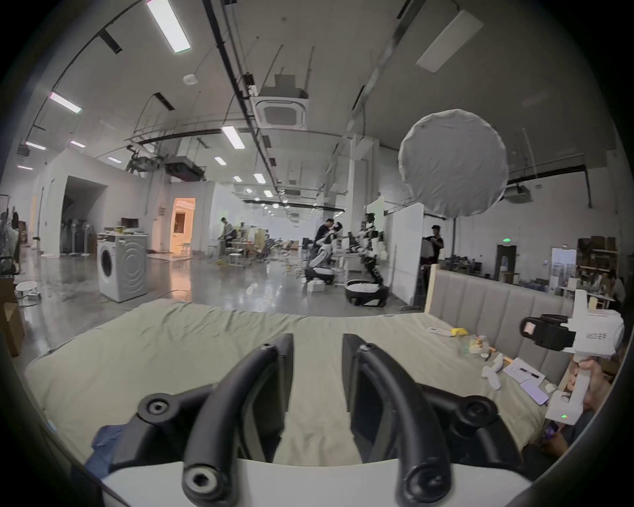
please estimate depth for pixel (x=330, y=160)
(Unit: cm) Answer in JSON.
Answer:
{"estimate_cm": 751.1}
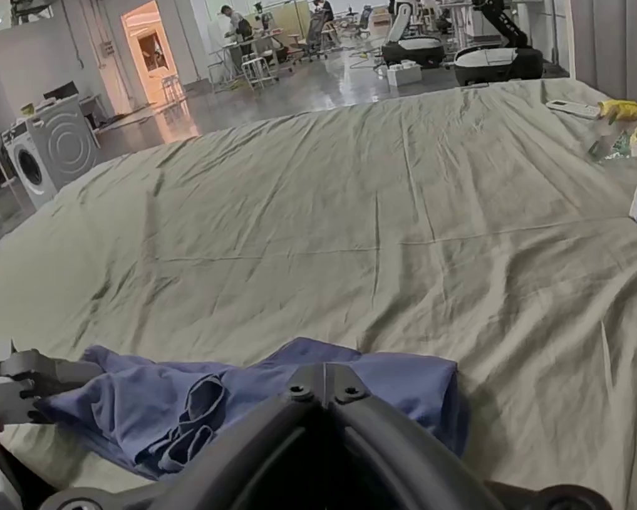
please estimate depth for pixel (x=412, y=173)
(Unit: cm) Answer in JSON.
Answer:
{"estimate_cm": 59.5}
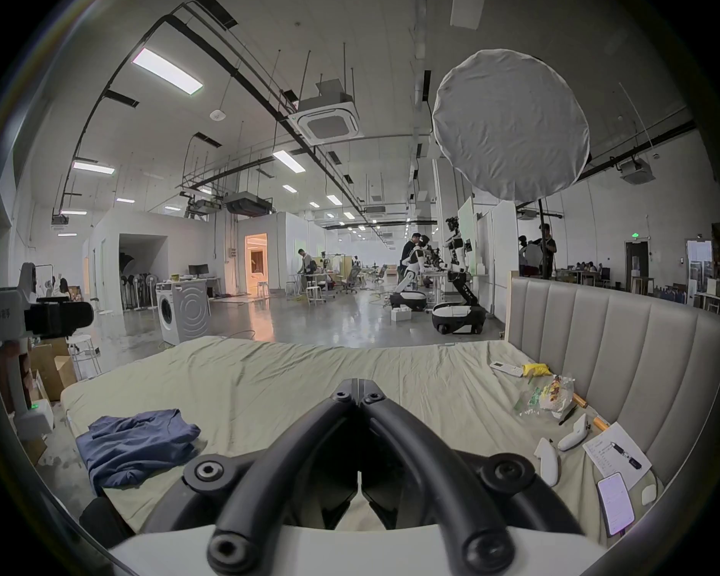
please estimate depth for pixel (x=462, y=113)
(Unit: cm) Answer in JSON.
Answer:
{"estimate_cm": 76.8}
